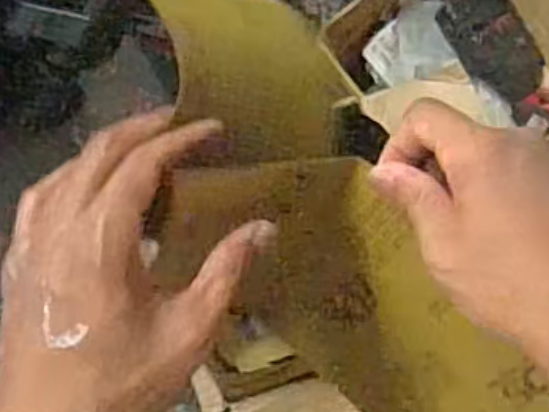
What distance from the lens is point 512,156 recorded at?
37.7 centimetres

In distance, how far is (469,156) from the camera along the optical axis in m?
0.381

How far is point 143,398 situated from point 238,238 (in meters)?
0.082

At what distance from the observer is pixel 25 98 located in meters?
1.222

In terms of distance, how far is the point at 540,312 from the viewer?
14.34 inches

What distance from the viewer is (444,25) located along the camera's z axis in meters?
1.455

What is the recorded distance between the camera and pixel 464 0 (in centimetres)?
143.4

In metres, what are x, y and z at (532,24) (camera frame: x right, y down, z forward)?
(0.427, -0.300, 1.420)

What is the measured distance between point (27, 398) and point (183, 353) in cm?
6.6

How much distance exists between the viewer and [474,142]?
382 millimetres

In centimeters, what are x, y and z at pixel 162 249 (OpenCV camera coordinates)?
(-5.0, 1.9, 42.2)

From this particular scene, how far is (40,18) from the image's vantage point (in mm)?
1190

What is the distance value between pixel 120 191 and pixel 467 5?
3.746 feet

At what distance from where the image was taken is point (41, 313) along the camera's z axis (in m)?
0.410

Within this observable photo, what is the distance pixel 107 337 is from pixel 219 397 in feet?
2.965

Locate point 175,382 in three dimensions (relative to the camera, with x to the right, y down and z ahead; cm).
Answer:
(-4.3, 7.8, 42.1)
